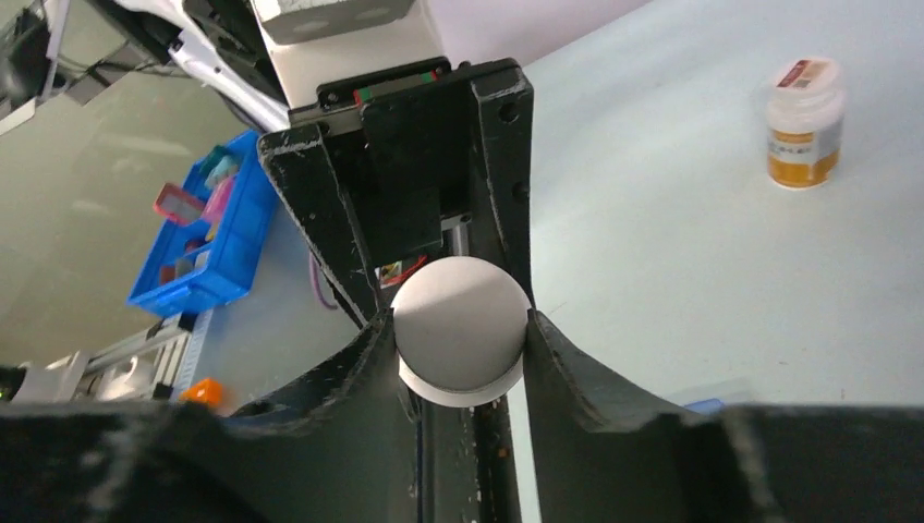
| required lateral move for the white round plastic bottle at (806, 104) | Right |
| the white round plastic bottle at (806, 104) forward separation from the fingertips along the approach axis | 21.7 centimeters |
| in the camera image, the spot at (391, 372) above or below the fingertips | Below |
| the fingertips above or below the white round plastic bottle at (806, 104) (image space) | Below |
